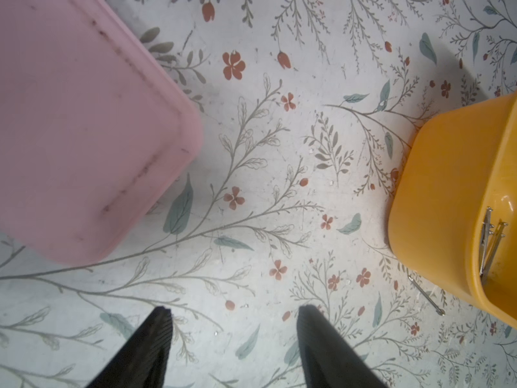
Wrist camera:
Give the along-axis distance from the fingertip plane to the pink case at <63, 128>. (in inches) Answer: 0.9 in
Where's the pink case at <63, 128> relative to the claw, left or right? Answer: left
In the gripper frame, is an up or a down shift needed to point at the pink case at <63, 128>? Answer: up
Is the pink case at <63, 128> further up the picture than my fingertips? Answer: yes
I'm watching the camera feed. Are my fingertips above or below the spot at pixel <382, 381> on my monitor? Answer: above
